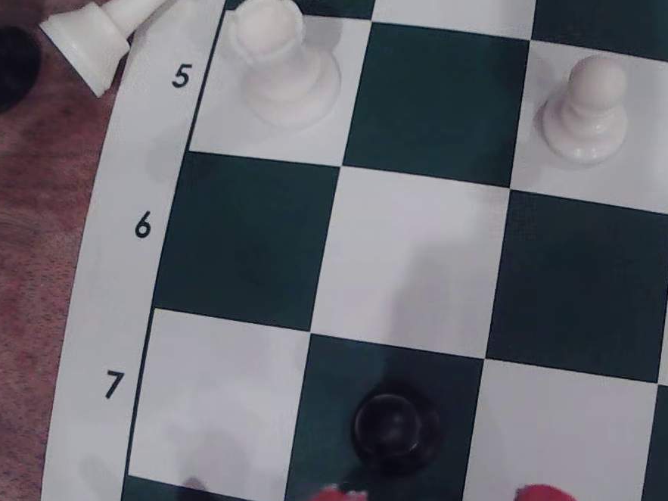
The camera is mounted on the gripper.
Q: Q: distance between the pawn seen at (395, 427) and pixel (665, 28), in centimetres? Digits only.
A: 10.8
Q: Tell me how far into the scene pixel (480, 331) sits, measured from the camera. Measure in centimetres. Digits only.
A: 18.9
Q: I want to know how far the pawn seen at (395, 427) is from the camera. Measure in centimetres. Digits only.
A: 17.6
